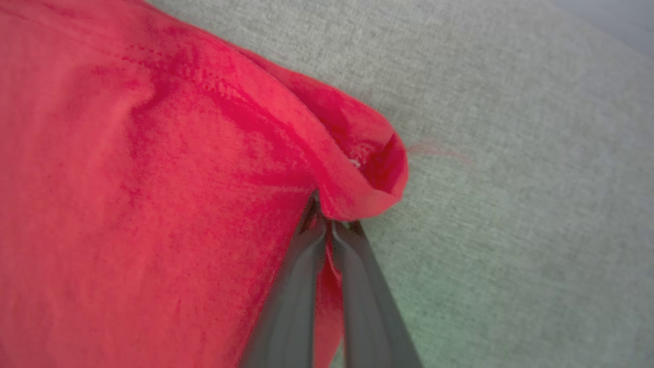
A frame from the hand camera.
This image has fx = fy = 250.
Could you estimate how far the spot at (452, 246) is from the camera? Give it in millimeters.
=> 85mm.
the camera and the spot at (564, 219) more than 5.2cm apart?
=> Yes.
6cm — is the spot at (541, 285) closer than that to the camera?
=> No.
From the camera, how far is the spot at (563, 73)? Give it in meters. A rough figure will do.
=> 0.08m.
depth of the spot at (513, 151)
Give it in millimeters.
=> 82mm.
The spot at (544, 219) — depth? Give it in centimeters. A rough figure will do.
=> 8cm.
